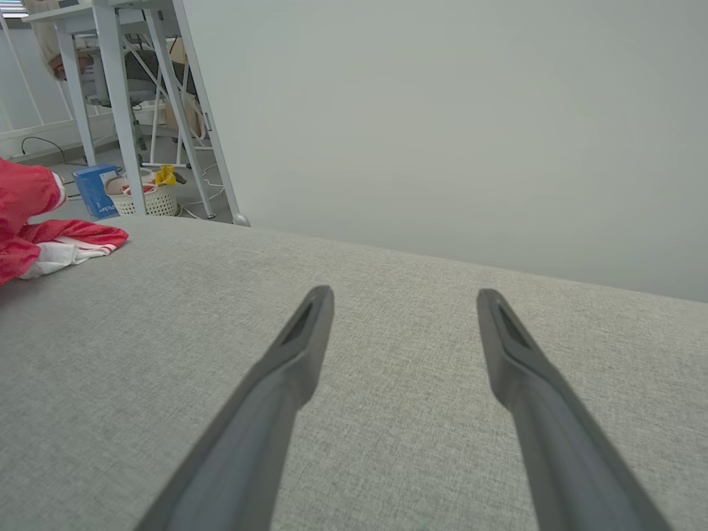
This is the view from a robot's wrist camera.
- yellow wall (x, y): No yellow wall in view.
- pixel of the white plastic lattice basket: (160, 203)
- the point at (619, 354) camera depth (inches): 9
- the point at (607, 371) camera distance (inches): 8
